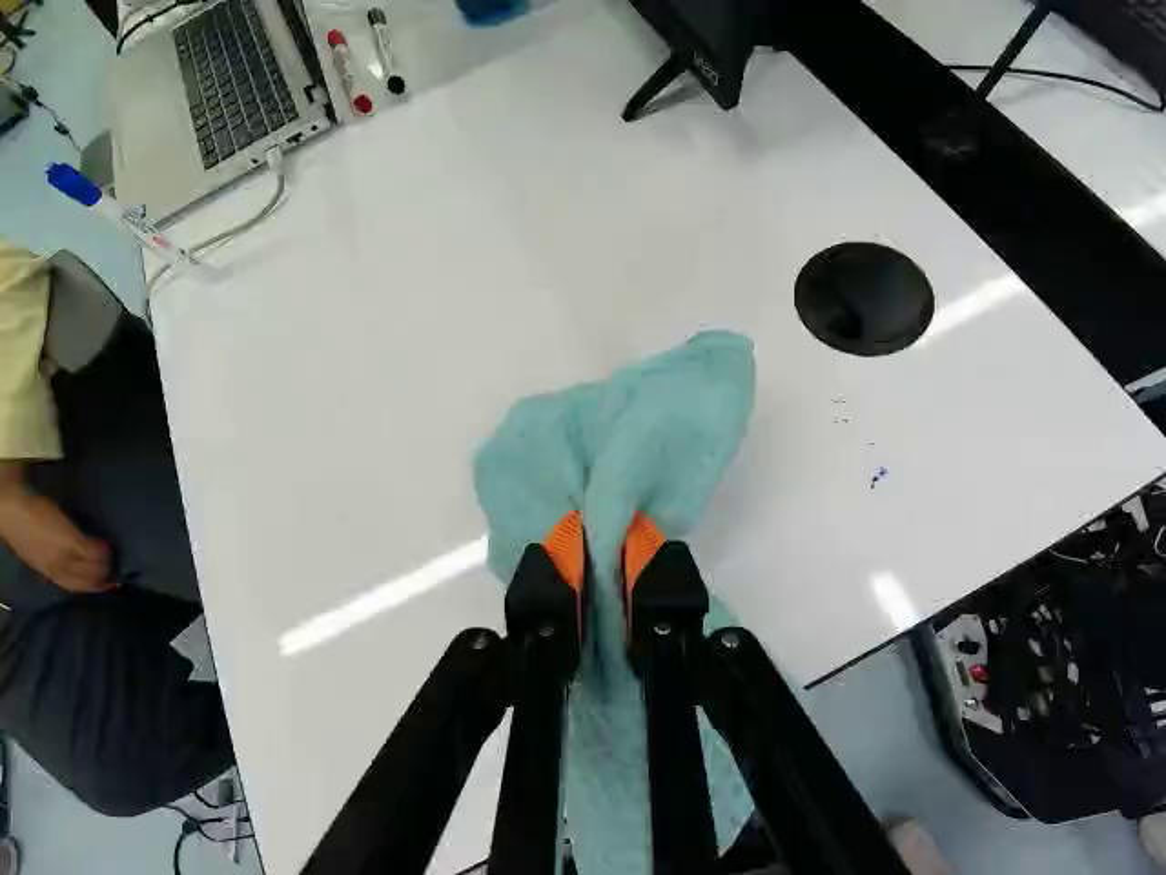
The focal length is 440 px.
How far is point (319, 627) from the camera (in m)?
0.27
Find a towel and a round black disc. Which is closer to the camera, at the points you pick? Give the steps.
Towel: pixel (631, 447), depth ≈ 17.8 cm
Round black disc: pixel (868, 298), depth ≈ 29.2 cm
Comparison: 17.8 < 29.2
Closer to the camera: towel
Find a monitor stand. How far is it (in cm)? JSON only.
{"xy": [709, 46], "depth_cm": 28.3}
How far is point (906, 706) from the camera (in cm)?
84.8
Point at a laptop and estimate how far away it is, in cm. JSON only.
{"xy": [226, 90], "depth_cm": 41.9}
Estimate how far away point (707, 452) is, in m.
0.19
